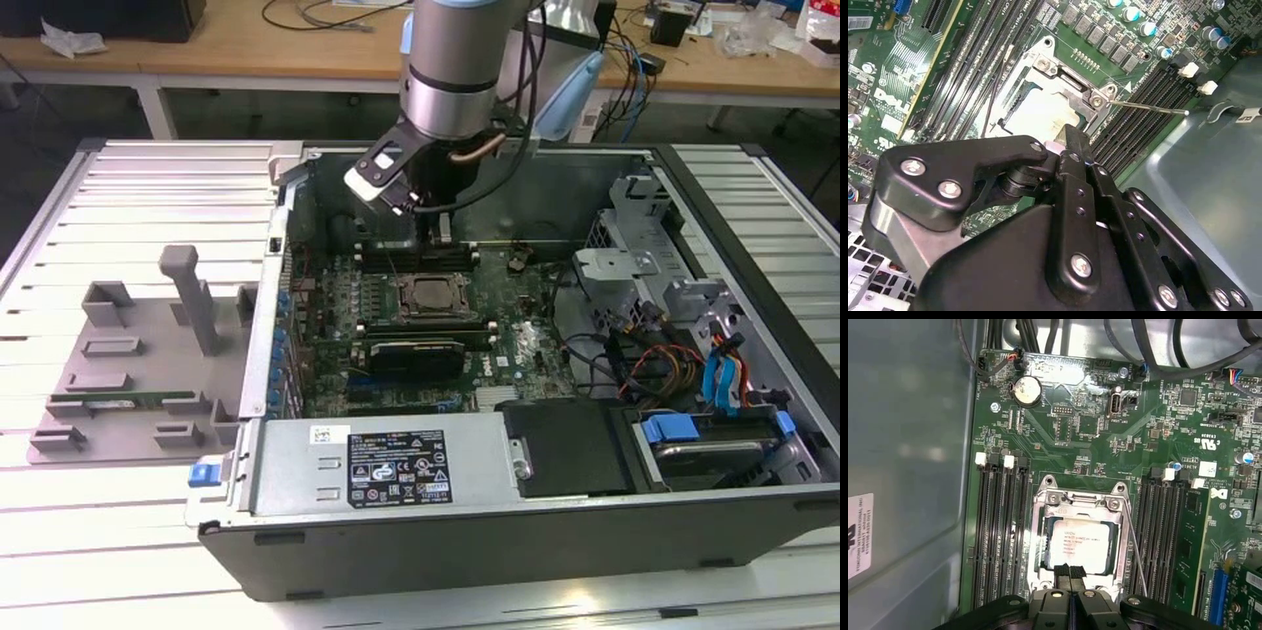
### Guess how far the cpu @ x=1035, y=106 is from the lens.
Approx. 19 centimeters

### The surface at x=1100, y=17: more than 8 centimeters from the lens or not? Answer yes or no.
Yes

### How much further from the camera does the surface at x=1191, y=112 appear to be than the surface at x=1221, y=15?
Approx. 3 centimeters

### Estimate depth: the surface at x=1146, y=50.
Approx. 18 centimeters

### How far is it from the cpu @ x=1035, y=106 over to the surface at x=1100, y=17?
Approx. 7 centimeters

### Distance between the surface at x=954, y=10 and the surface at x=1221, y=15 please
Approx. 18 centimeters

